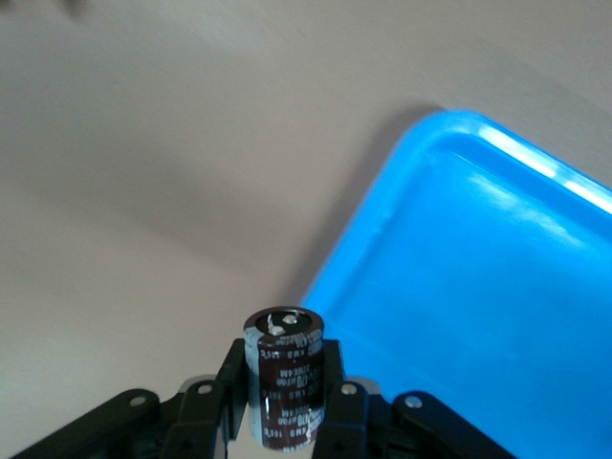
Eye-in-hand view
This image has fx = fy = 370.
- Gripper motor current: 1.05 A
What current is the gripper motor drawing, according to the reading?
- 1.05 A
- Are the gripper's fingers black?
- Yes, the gripper's fingers are black.
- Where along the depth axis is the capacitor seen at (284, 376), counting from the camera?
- 13.2 centimetres
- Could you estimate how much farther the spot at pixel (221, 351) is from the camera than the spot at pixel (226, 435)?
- 19.2 centimetres
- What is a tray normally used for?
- A tray is normally used for holding or carrying things.
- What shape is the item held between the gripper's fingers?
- A cylinder
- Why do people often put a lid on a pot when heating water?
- A lid keeps heat in, so the water boils faster.
